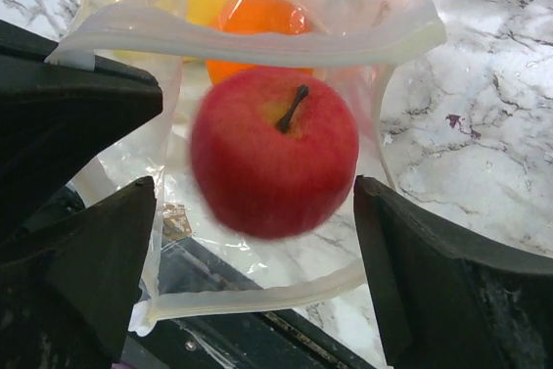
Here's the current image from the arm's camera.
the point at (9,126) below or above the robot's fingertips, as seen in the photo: Above.
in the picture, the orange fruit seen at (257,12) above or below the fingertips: Above.
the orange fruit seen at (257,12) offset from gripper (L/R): Left 3 millimetres.
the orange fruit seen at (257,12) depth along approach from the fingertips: 132 millimetres.
